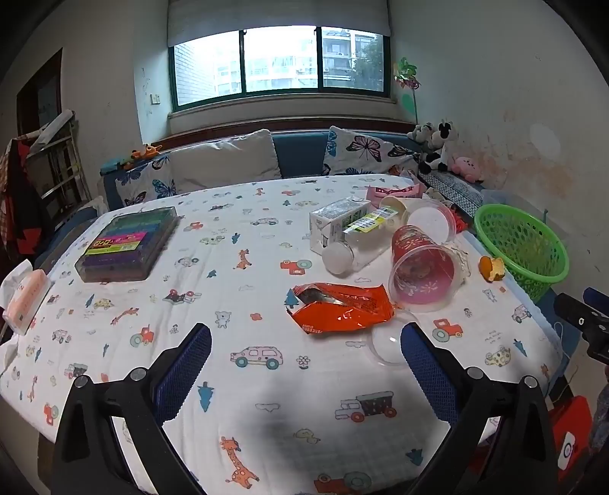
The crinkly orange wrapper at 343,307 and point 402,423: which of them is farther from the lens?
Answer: The crinkly orange wrapper at 343,307
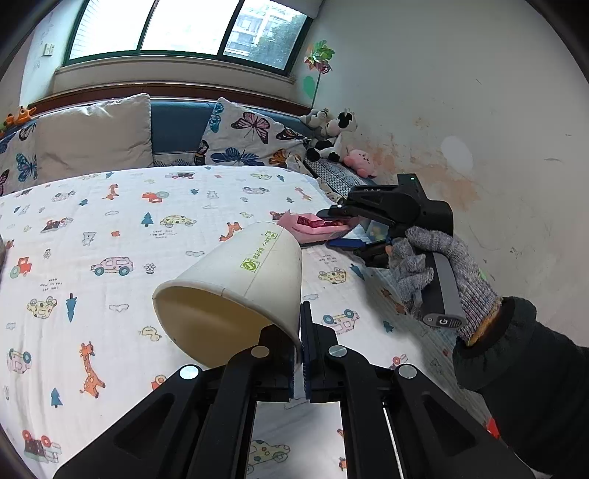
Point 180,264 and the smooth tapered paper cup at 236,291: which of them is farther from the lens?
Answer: Point 180,264
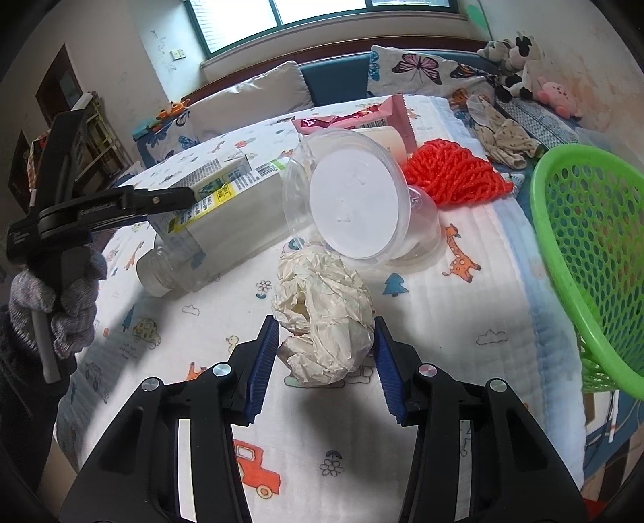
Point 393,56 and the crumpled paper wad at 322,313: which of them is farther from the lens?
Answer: Point 393,56
